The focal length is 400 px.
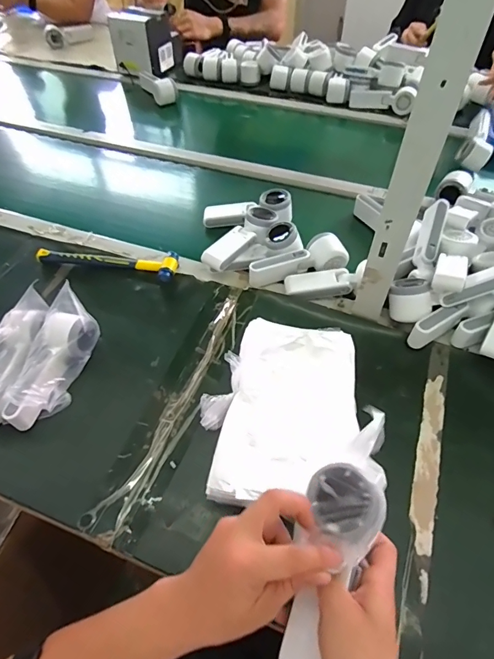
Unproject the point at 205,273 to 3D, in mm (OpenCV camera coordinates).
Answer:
(-71, -95, 686)

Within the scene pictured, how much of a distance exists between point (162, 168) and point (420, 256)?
4.929ft

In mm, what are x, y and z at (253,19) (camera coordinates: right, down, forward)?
(23, -1050, 1368)

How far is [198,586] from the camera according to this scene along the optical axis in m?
0.301

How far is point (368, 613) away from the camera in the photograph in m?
0.299

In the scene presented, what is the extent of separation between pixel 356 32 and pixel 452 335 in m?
2.236

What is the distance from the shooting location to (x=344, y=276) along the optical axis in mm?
644

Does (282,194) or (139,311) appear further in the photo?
(282,194)

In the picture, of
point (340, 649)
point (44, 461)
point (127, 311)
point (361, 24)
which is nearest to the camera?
point (340, 649)

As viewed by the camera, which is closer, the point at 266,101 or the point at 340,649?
the point at 340,649

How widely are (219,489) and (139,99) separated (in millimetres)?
1275

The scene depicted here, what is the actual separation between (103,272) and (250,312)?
265 millimetres

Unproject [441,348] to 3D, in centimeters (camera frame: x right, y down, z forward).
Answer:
(28.2, 2.8, 58.5)

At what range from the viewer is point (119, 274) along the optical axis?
2.248 feet

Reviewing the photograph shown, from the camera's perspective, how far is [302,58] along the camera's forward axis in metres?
1.122

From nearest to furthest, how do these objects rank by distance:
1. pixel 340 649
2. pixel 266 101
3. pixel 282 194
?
pixel 340 649 → pixel 282 194 → pixel 266 101

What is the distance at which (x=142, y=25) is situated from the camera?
43.73 inches

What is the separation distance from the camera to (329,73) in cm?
110.2

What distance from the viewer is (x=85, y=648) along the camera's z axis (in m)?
0.315

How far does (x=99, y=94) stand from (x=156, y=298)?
1668mm

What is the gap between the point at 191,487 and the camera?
18.69 inches

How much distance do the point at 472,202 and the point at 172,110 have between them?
844 millimetres

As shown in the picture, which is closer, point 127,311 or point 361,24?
point 127,311
